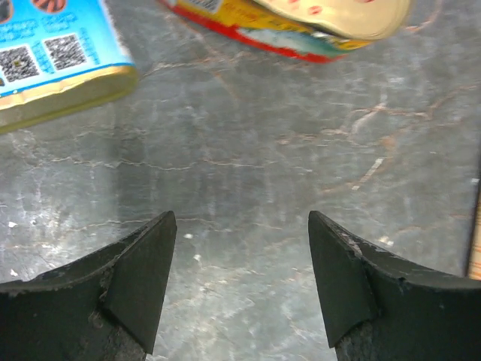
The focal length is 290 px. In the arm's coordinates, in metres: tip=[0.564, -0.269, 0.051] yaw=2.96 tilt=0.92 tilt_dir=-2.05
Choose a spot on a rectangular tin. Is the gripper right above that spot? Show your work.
Rectangular tin: pixel (65, 60)
Spot straight below the gripper: (223, 211)
Offset right in the picture ≈ -0.073 m
Offset up in the picture ≈ 0.063 m
Picture right, in the arm's axes = (cos(yaw), sin(yaw)) = (cos(2.96), sin(2.96)) = (-0.984, 0.181)
Picture up, in the arm's axes = (-sin(yaw), cos(yaw)) = (-0.181, -0.984)
Move = offset right * picture right + offset up * picture up = -0.073 * (-0.984, 0.181) + 0.063 * (-0.181, -0.984) = (0.060, -0.075) m
New position = tip + move = (0.564, -0.269) + (0.060, -0.075) = (0.624, -0.344) m
Length of the move = sqrt(0.060^2 + (-0.075)^2) = 0.096 m
Lined up (within 0.02 m)? 0.096 >= 0.02, so no
